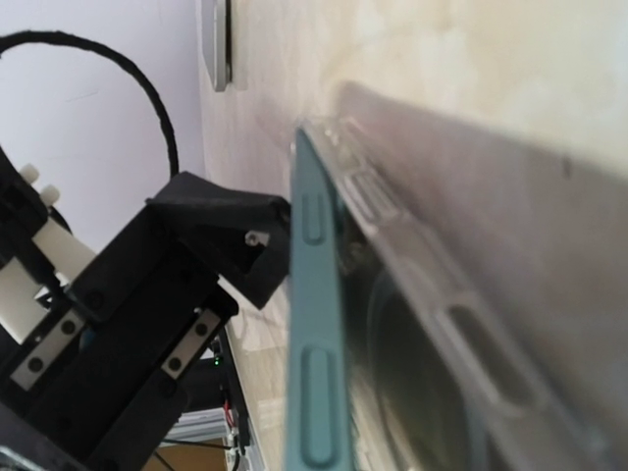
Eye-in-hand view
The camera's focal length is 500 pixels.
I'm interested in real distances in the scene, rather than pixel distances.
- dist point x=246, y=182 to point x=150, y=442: 176 mm
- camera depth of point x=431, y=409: 96 mm
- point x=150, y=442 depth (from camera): 182 mm
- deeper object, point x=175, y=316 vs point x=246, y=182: Point x=246, y=182
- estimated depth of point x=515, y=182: 69 mm
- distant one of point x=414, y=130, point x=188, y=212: Point x=188, y=212
